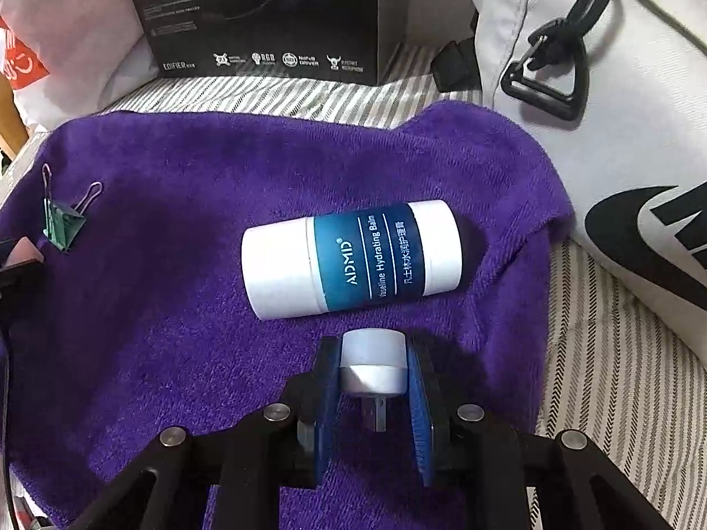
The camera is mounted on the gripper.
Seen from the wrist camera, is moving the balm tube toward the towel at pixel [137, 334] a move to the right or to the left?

Left

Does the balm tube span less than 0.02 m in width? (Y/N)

N

